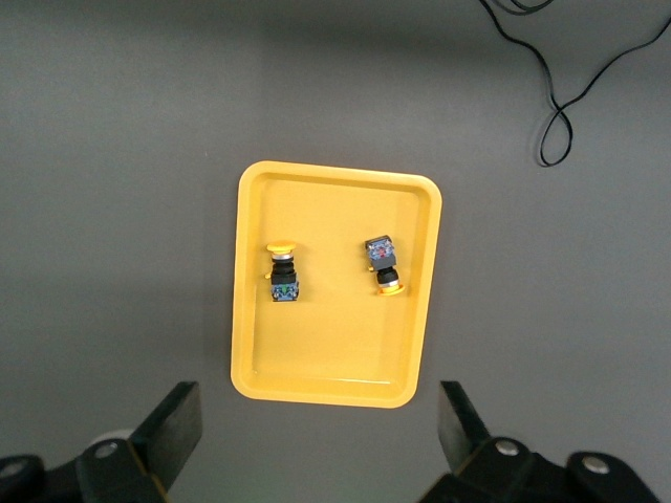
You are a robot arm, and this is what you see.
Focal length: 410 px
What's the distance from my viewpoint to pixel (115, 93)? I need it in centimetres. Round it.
52 centimetres
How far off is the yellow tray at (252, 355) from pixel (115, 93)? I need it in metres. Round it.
0.40 metres
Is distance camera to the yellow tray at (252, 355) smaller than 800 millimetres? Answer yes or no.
Yes
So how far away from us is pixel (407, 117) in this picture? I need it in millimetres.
536 millimetres
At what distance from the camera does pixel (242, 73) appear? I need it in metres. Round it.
0.52 metres
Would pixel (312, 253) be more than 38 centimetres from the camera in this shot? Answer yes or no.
Yes
